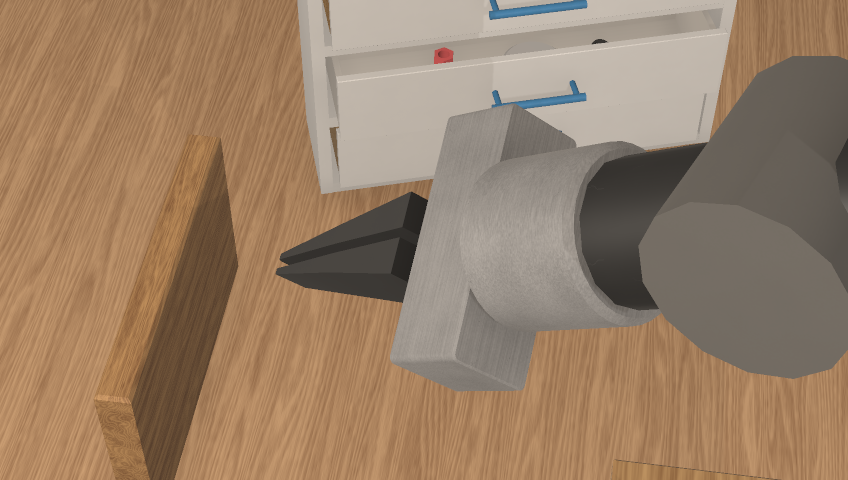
nearer to lens (point (54, 18) / point (501, 190)): point (501, 190)
3D distance between point (54, 18) and point (823, 341): 7ft
farther-by point (429, 49) vs point (336, 282): 5ft
